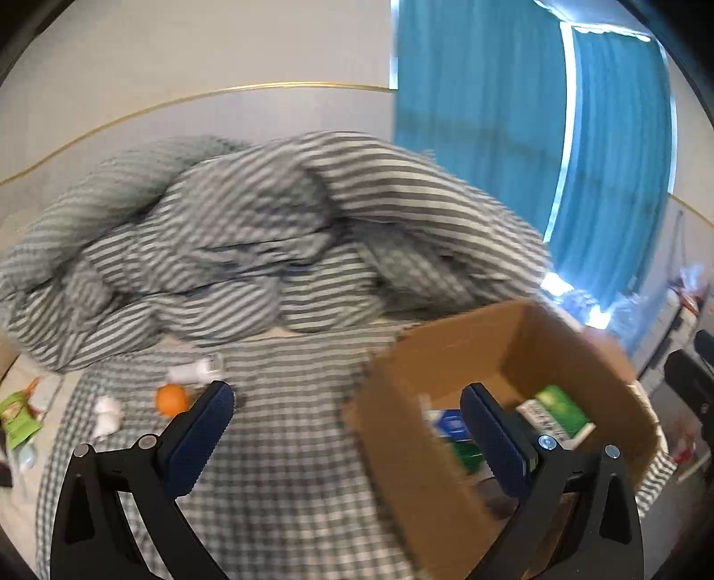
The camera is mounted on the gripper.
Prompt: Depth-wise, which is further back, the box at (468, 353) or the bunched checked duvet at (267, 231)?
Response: bunched checked duvet

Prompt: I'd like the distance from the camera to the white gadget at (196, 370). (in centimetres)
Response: 37.9

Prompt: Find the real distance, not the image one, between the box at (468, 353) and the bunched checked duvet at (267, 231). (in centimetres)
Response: 34.7

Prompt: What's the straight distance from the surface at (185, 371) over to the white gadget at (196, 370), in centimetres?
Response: 2.1

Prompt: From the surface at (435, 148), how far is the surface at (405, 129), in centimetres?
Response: 21.4

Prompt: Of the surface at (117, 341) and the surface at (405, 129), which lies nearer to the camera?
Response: surface at (117, 341)

